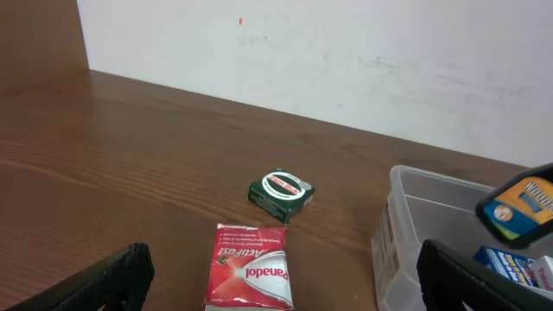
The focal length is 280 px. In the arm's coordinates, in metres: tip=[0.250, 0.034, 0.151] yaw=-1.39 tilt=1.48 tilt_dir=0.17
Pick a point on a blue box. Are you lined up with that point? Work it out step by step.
Blue box: at (510, 263)
Going straight down, the gripper lands: below the picture
Offset right in the picture ≈ 0.274 m
Offset up in the picture ≈ 0.130 m
Picture right, in the arm's axes = (cos(yaw), sin(yaw)) = (cos(-1.39), sin(-1.39)) = (0.180, -0.984)
Picture up, in the arm's axes = (-sin(yaw), cos(yaw)) = (0.984, 0.180)
Move = offset right · picture right + offset up · picture up = 0.274 · (0.180, -0.984) + 0.130 · (0.984, 0.180) = (0.177, -0.246) m
New position = tip + move = (0.250, 0.034) + (0.177, -0.246) = (0.427, -0.212) m
Length of the move = √(0.177² + (-0.246)²) = 0.303 m
Lined up (within 0.02 m)? 0.303 ≥ 0.02, so no
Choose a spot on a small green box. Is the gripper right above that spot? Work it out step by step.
Small green box: at (281, 193)
Going straight down, the gripper lands: below the picture
Offset right in the picture ≈ 0.028 m
Offset up in the picture ≈ 0.204 m
Picture right, in the arm's axes = (cos(yaw), sin(yaw)) = (cos(-1.39), sin(-1.39)) = (0.180, -0.984)
Picture up, in the arm's axes = (-sin(yaw), cos(yaw)) = (0.984, 0.180)
Move = offset right · picture right + offset up · picture up = 0.028 · (0.180, -0.984) + 0.204 · (0.984, 0.180) = (0.206, 0.009) m
New position = tip + move = (0.250, 0.034) + (0.206, 0.009) = (0.456, 0.043) m
Length of the move = √(0.206² + 0.009²) = 0.206 m
Lined up (within 0.02 m)? 0.206 ≥ 0.02, so no
